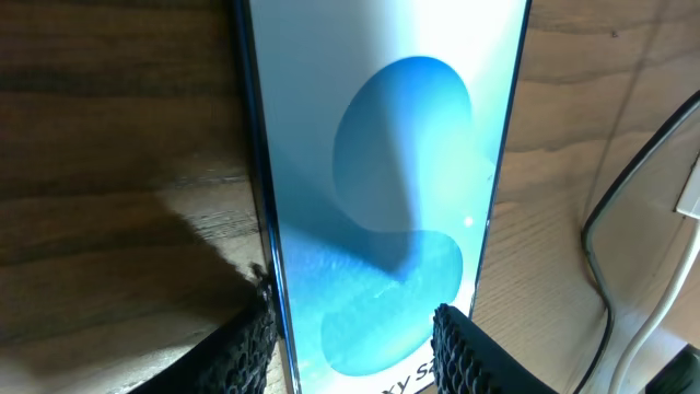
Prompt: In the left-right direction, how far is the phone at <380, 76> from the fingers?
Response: Right: 0.007 m.

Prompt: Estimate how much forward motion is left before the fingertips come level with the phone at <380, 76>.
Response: Approx. 0.006 m.

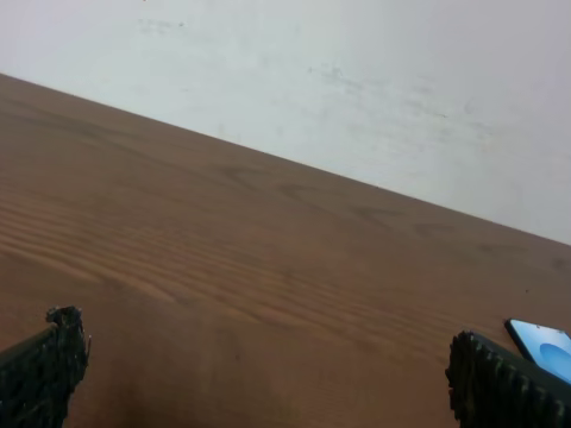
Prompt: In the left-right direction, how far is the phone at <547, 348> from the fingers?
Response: Right: 0.290 m.

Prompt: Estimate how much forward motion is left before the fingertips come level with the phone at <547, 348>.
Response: Approx. 0.223 m.

